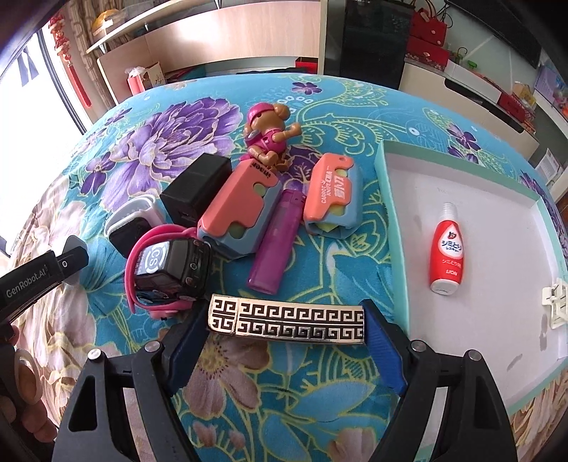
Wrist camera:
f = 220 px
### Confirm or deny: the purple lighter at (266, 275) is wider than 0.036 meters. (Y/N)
N

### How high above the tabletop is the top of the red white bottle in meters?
0.021 meters

